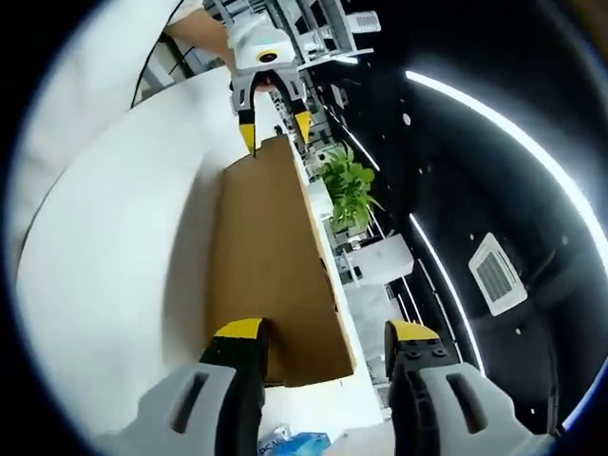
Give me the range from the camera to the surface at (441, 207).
Approximately 307.1 centimetres.

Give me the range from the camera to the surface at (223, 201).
Approximately 22.4 centimetres.

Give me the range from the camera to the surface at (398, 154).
Approximately 383.1 centimetres.

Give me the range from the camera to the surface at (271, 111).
Approximately 104.6 centimetres.

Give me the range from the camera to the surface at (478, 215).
Approximately 214.3 centimetres.

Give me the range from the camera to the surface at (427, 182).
Approximately 322.3 centimetres.

